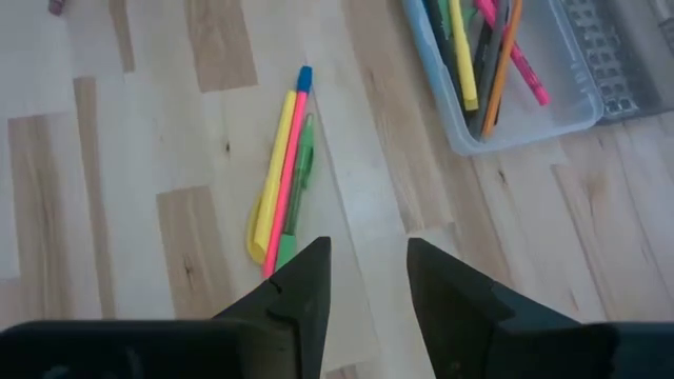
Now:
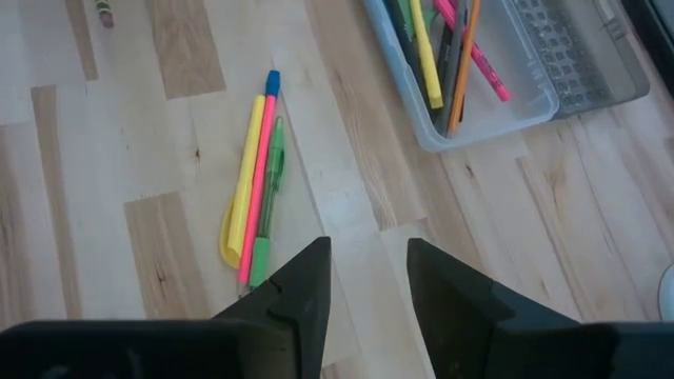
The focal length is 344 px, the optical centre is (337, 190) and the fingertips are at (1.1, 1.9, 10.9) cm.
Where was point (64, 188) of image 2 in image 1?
[101, 178]
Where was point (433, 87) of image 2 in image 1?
[468, 89]
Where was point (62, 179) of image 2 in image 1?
[99, 169]
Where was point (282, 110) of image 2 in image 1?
[313, 106]
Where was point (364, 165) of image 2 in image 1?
[393, 166]
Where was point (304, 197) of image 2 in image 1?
[331, 196]
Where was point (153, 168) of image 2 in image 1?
[184, 161]
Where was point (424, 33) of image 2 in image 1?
[462, 31]
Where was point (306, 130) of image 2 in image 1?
[336, 127]
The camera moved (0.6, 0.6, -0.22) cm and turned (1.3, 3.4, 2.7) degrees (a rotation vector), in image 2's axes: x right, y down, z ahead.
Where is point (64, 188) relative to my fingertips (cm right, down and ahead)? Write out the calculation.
Same point in image 1: (101, 178)
Lens distortion: small, but there's too little parallax to triangulate reliably
Estimated depth ~ 23.5 cm
Right of the camera ~ -18.9 cm
Down from the camera ~ -0.1 cm
Offset = (right, down, depth) - fingertips = (-18.9, -0.1, 23.5) - (1.1, 1.9, 10.9) = (-20.0, -2.0, 12.6) cm
Would closing now pinch that exact spot? no
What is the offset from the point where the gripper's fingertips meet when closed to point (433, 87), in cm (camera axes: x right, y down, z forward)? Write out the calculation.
Same point in image 1: (468, 89)
Lens distortion: small
Corrected for the turn = (468, 89) rotated by (-1.3, -3.4, -2.7) degrees = (440, 94)
Parallax in x = 440 - 433 = 7 px, too small to triangulate
Estimated depth ~ 29.5 cm
Right of the camera = (x - centre x) * depth / focal length = (433 - 337) * 29.5 / 344 = 8.2 cm
Down from the camera = (y - centre y) * depth / focal length = (87 - 190) * 29.5 / 344 = -8.8 cm
Offset = (right, down, depth) - fingertips = (8.2, -8.8, 29.5) - (1.1, 1.9, 10.9) = (7.1, -10.7, 18.6) cm
Would closing now pinch that exact spot? no
